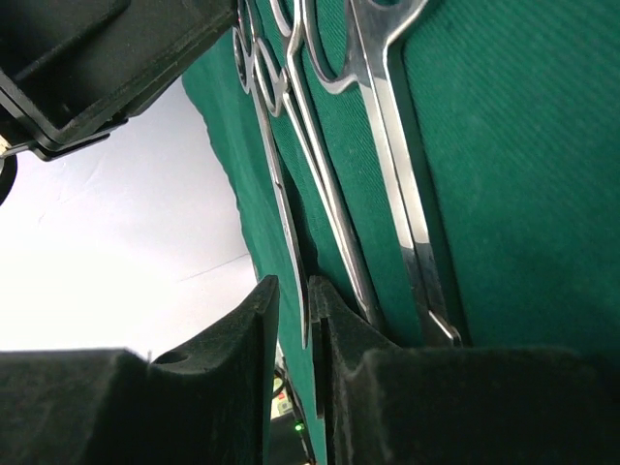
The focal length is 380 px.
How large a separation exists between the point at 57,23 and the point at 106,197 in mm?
397

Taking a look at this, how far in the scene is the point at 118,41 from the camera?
139 mm

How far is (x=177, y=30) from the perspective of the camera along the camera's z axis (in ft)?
0.45

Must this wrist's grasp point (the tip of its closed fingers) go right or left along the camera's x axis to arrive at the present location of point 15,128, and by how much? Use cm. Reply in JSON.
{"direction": "left", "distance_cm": 9.8}

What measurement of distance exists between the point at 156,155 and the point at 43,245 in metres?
0.20

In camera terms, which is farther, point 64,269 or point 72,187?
point 64,269

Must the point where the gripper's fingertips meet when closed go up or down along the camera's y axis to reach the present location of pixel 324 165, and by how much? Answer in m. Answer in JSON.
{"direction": "up", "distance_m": 0.036}

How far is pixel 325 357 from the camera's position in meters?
0.07

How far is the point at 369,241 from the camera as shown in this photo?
9.2 centimetres

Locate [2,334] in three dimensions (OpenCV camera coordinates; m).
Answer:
(-0.470, 0.153, 0.573)

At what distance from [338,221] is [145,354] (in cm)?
73.6

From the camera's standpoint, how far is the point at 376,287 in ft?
0.32

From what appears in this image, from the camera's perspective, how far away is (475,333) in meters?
0.06

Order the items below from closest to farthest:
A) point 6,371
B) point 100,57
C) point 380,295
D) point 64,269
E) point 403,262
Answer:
point 6,371, point 403,262, point 380,295, point 100,57, point 64,269

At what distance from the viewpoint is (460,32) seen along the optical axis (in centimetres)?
4.3

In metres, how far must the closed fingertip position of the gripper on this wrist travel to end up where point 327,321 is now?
0.06

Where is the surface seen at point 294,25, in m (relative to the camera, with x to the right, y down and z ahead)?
(-0.004, -0.046, 0.084)

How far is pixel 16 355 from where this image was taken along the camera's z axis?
3.4cm

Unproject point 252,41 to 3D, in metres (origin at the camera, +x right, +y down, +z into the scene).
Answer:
(-0.020, -0.063, 0.124)

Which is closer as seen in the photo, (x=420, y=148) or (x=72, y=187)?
(x=420, y=148)

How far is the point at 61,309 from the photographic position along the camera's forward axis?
1.907 ft

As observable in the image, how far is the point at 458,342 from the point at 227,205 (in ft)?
1.72

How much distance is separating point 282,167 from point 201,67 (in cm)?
20.5

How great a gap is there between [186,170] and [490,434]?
518mm

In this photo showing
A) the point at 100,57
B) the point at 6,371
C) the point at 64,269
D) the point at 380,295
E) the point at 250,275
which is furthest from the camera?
the point at 250,275

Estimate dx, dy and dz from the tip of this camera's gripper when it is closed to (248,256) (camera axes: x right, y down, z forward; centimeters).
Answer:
(-10.1, 1.9, 50.2)

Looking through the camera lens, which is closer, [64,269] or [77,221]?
[77,221]
